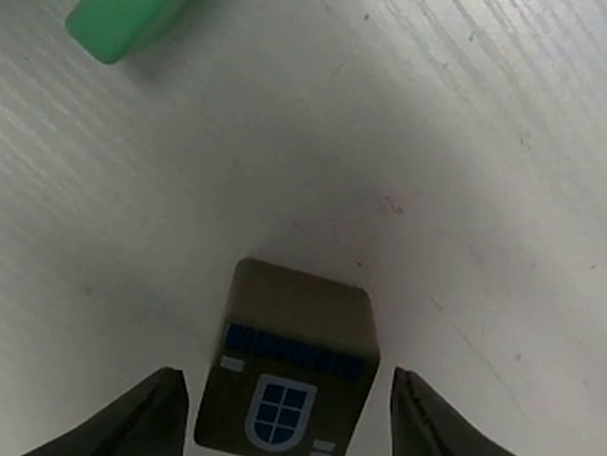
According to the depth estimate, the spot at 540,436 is 16.9 cm from the camera.
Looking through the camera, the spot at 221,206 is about 15.2 cm away.
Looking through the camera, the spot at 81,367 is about 16.5 cm away.
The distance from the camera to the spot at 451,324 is 16.0 cm.
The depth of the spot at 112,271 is 15.7 cm.
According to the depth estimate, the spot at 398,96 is 14.4 cm from the camera.
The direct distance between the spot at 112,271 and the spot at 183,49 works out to 4.9 cm.
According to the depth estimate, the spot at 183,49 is 14.2 cm from the camera.
